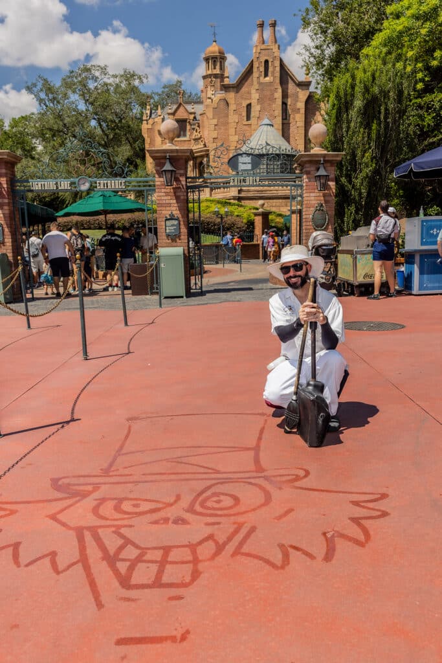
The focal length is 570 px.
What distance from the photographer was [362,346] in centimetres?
721

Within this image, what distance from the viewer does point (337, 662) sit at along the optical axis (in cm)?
199

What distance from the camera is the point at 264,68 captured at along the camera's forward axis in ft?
195

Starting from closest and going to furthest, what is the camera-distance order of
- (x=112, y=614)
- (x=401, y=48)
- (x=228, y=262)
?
(x=112, y=614) → (x=401, y=48) → (x=228, y=262)

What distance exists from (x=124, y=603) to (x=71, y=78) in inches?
2332

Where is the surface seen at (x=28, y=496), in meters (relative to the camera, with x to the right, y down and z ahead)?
(-1.14, 0.98, 3.38)

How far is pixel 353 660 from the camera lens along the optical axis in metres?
2.00

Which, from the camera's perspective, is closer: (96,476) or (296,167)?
(96,476)

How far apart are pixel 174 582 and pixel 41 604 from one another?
56 cm

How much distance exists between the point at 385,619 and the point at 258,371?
4.09m

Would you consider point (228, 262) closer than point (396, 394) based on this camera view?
No

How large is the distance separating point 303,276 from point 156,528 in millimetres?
2075

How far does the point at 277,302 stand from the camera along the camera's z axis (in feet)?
14.3

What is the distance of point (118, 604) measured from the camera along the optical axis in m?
2.34

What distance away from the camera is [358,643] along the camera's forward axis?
208 cm

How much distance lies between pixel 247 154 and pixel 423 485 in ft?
47.5

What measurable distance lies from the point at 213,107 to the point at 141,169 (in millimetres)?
12240

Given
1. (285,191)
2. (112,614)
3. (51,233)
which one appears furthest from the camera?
(285,191)

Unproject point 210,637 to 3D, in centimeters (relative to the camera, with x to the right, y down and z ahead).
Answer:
(-4, 115, 214)

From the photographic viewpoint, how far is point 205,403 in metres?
5.19

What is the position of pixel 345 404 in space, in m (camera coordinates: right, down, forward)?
(1.08, 0.64, 4.94)

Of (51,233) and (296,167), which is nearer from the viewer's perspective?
(51,233)

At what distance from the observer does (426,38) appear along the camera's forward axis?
20672mm
